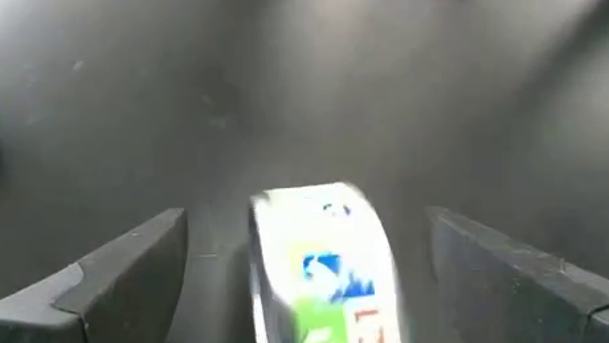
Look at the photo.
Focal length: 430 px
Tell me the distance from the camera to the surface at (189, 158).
About 7.9 inches.
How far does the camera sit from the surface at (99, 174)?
About 7.5 inches.
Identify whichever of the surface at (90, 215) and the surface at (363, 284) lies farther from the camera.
The surface at (90, 215).
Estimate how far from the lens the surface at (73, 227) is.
About 7.1 inches.
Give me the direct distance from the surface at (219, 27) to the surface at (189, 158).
About 3.2 inches.
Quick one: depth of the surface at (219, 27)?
About 9.2 inches.
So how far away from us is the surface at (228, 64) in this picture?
About 8.9 inches.
